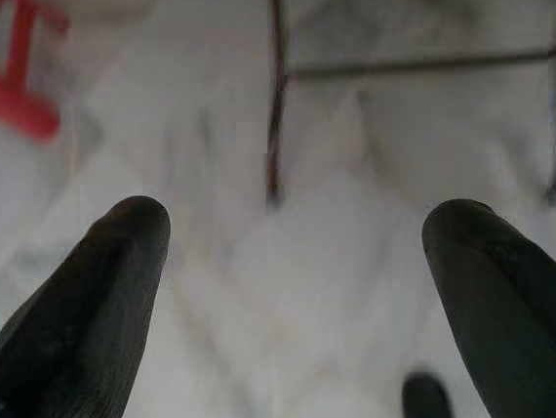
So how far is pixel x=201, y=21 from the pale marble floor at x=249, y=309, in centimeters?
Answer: Around 63.3 centimeters, point to point.
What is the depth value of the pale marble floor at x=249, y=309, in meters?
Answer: 0.663 meters, roughly.
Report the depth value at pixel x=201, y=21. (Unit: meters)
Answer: Close to 0.863 meters.
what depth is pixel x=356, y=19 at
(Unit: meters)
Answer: I'd say 0.823 meters.
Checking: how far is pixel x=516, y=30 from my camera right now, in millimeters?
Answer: About 786 millimeters.
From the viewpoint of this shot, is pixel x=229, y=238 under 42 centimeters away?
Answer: No.
